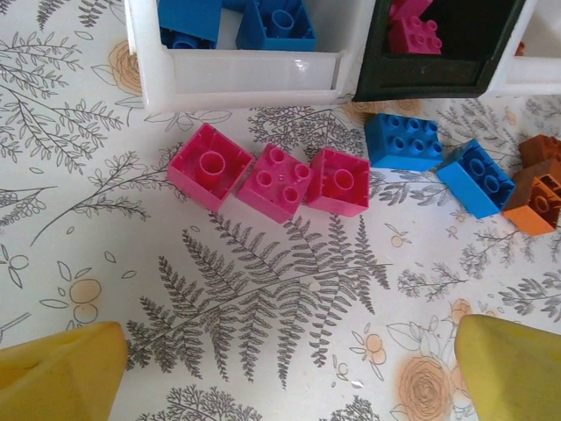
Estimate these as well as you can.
Suppose a coordinate system puts the blue lego near [474, 177] at a lower x than the small magenta-pink lego brick near [209, 166]. Toward which image side, right or left, does x increase?
[a] left
[b] right
[a] left

With the camera turned upside down around its lens axis, which side of the small magenta-pink lego brick near [209, 166] would the pink lego near [337, 190] be on, right or left?
[a] right
[b] left
[b] left

If the pink lego near [337, 190] were moved to the other side of the blue lego near [474, 177], which way would it travel in the picture, right or left?
[a] right
[b] left
[a] right

